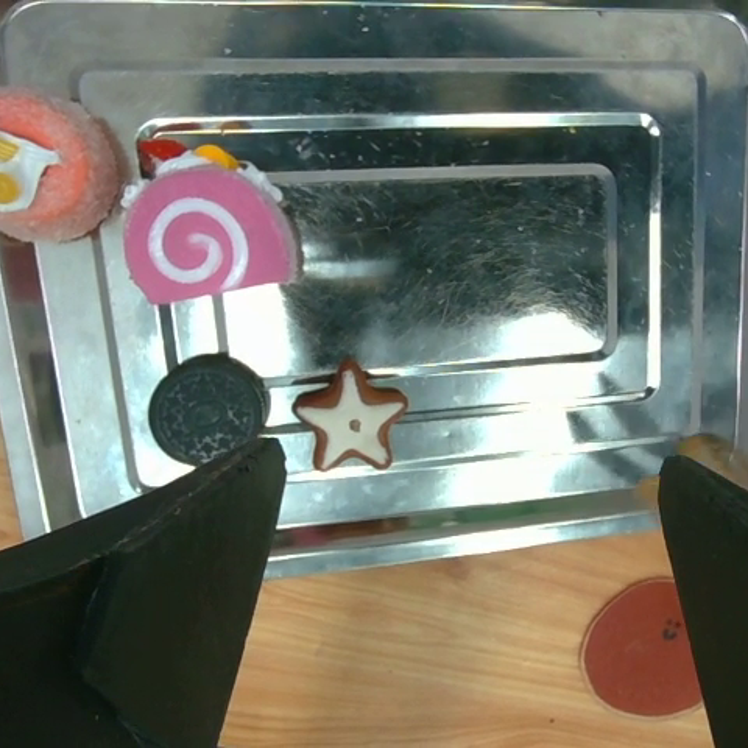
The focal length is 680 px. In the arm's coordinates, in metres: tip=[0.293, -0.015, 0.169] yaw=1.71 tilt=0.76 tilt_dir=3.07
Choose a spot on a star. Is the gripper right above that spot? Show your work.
Star: pixel (352, 409)
Spot straight below the gripper: (406, 375)
Error right in the image ≈ -0.024 m
Error up in the image ≈ -0.013 m
Image right, in the arm's axes = (cos(yaw), sin(yaw)) = (cos(1.71), sin(1.71)) = (-0.139, 0.990)
Image up, in the arm's axes = (-sin(yaw), cos(yaw)) = (-0.990, -0.139)
Move = error right × image right + error up × image up = -0.024 × (-0.139, 0.990) + (-0.013) × (-0.990, -0.139) = (0.016, -0.022) m
Target = tip + move = (0.293, -0.015) + (0.016, -0.022) = (0.309, -0.037) m
Distance to move = √(0.016² + (-0.022)²) = 0.027 m
Lined up (within 0.02 m)? 0.027 ≥ 0.02, so no
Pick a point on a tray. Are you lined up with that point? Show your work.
Tray: pixel (527, 156)
Spot straight below the gripper: (406, 375)
Error right in the image ≈ 0.052 m
Error up in the image ≈ 0.098 m
Image right, in the arm's axes = (cos(yaw), sin(yaw)) = (cos(1.71), sin(1.71)) = (-0.139, 0.990)
Image up, in the arm's axes = (-sin(yaw), cos(yaw)) = (-0.990, -0.139)
Move = error right × image right + error up × image up = 0.052 × (-0.139, 0.990) + 0.098 × (-0.990, -0.139) = (-0.104, 0.038) m
Target = tip + move = (0.293, -0.015) + (-0.104, 0.038) = (0.189, 0.023) m
Distance to move = √((-0.104)² + 0.038²) = 0.111 m
Lined up (within 0.02 m)? 0.111 ≥ 0.02, so no
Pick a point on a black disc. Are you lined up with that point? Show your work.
Black disc: pixel (211, 396)
Spot straight below the gripper: (406, 375)
Error right in the image ≈ -0.082 m
Error up in the image ≈ -0.007 m
Image right, in the arm's axes = (cos(yaw), sin(yaw)) = (cos(1.71), sin(1.71)) = (-0.139, 0.990)
Image up, in the arm's axes = (-sin(yaw), cos(yaw)) = (-0.990, -0.139)
Move = error right × image right + error up × image up = -0.082 × (-0.139, 0.990) + (-0.007) × (-0.990, -0.139) = (0.018, -0.080) m
Target = tip + move = (0.293, -0.015) + (0.018, -0.080) = (0.311, -0.095) m
Distance to move = √(0.018² + (-0.080)²) = 0.082 m
Lined up (within 0.02 m)? 0.082 ≥ 0.02, so no
